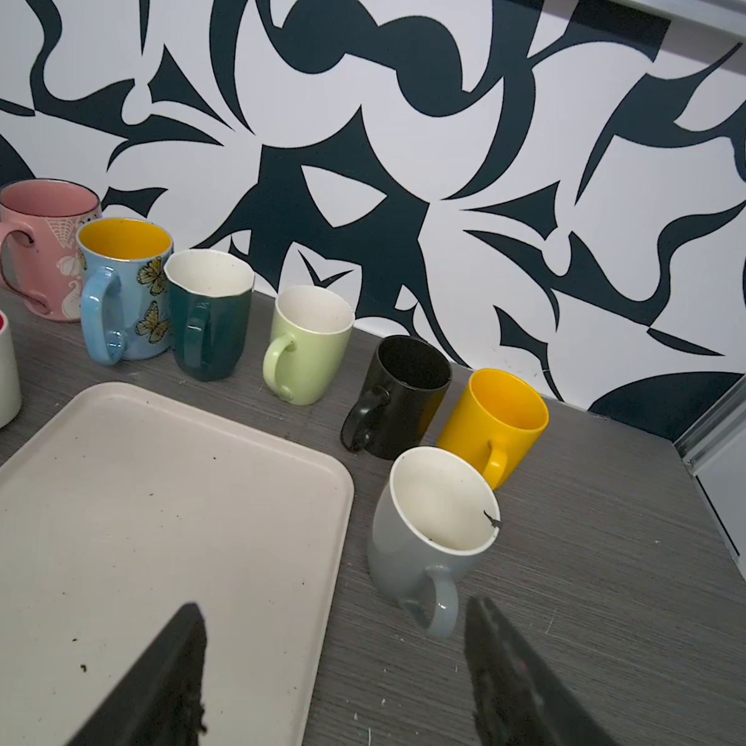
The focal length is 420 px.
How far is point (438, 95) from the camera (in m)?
0.48
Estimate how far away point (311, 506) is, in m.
0.38
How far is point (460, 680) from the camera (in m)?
0.31
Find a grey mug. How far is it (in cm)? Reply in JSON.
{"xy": [418, 536], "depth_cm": 26.7}
